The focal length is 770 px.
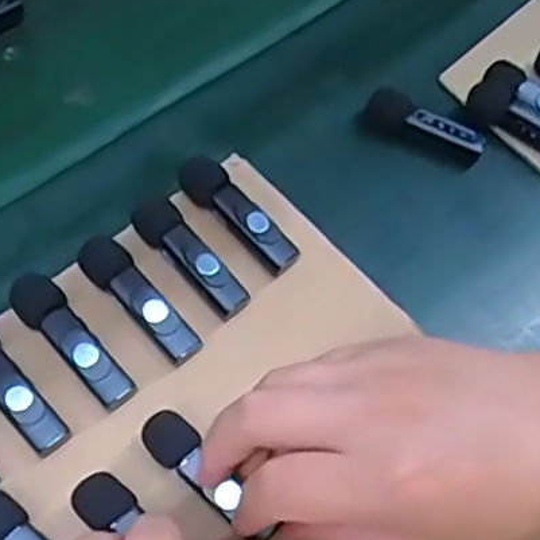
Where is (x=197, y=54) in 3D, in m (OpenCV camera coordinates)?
(-0.038, -0.113, 0.437)

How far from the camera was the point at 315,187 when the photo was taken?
41.3 cm

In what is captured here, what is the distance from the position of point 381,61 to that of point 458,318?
15.4 cm

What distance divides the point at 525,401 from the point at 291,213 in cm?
15.5

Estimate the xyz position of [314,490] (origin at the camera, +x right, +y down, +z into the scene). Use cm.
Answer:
(1.4, 7.0, 23.8)

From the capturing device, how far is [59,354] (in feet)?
1.020

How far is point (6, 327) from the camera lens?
0.314m

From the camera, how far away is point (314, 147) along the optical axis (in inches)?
16.58

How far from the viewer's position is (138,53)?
441mm

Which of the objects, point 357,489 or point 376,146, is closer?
point 357,489

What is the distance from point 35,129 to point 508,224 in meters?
0.254

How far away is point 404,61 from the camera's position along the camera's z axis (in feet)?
1.508

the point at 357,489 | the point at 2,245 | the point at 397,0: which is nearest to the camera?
the point at 357,489

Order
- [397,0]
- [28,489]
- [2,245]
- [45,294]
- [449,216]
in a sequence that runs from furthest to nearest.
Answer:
[397,0], [449,216], [2,245], [45,294], [28,489]

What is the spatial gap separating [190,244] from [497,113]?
0.651 feet

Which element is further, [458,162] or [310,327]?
[458,162]

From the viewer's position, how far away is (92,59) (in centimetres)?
44.1

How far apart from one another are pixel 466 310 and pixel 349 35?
0.170 metres

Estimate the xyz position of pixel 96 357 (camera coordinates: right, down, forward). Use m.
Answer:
(-0.069, 0.035, 0.308)

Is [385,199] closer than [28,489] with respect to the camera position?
No

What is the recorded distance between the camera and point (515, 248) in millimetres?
416

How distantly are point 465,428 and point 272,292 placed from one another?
12.7cm

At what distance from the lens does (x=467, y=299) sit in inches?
15.84
